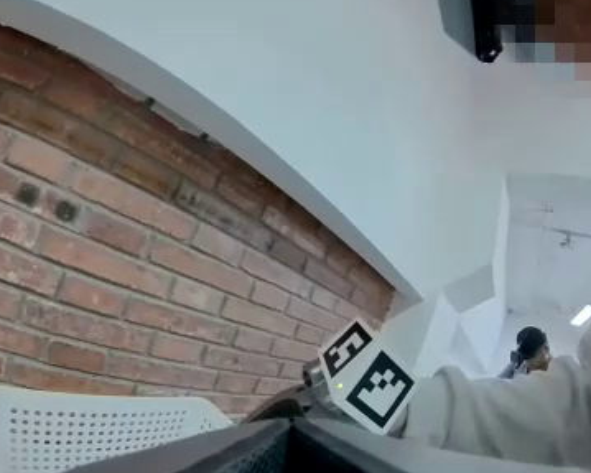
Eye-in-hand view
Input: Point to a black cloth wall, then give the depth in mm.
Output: I don't see the black cloth wall anywhere in the frame.
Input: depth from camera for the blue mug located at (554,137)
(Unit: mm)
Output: I can't see the blue mug here.
